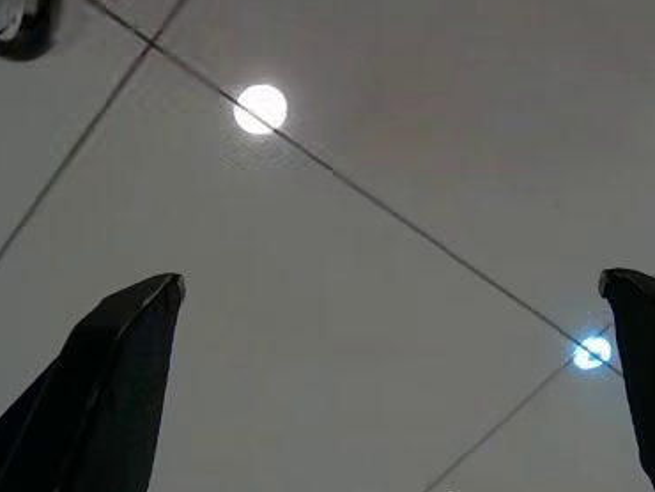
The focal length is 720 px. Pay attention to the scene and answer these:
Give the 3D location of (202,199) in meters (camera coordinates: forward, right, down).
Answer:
(0.621, -0.108, -0.041)

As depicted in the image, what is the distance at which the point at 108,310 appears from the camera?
95 millimetres

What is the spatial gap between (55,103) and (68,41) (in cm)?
5.2

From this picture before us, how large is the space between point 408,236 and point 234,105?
205 mm

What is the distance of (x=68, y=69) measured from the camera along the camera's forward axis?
557 mm

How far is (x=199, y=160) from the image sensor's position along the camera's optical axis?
23.74 inches

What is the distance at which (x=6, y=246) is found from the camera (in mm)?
617

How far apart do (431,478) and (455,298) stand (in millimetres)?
247

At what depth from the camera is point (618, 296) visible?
0.369ft

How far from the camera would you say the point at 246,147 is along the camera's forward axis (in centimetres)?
60.1

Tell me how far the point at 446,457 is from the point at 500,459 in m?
0.06

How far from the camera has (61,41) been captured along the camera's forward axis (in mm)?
545

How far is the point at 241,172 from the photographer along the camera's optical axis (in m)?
0.61

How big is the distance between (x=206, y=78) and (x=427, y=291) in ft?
0.98

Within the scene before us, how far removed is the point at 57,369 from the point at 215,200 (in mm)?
547

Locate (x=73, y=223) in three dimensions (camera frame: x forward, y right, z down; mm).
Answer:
(615, -218, -20)

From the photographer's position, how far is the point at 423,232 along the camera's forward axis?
0.67m

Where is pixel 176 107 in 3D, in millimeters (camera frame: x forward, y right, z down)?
(577, -123, -113)
